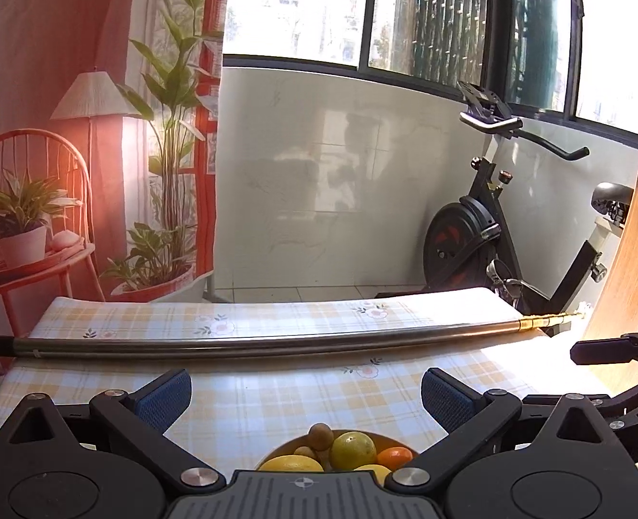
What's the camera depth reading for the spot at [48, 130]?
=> 64.4 cm
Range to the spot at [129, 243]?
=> 98.8 cm
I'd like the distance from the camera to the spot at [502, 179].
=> 118.2 cm
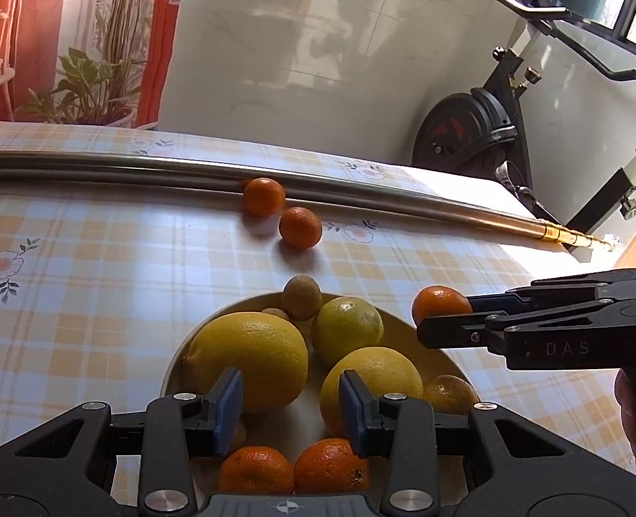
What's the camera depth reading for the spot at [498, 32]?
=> 142.7 cm
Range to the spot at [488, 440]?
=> 7.6 cm
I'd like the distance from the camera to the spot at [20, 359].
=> 19.5 cm
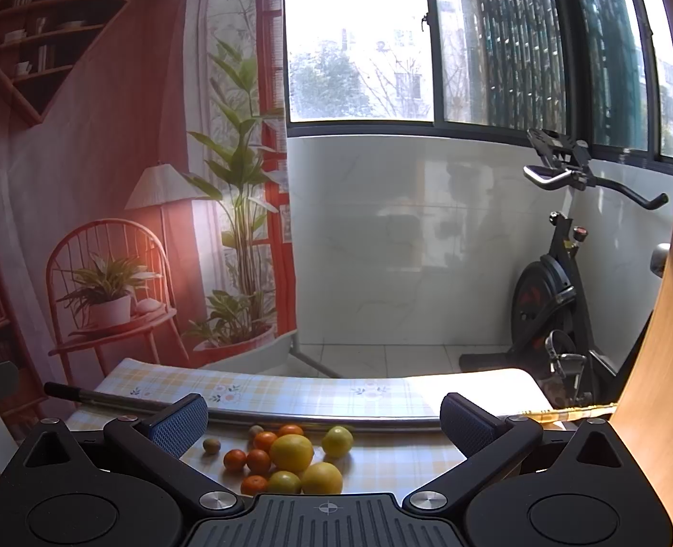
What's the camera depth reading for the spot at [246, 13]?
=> 99.5 cm
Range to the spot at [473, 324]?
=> 165.6 cm
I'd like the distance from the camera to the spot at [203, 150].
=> 104.5 cm
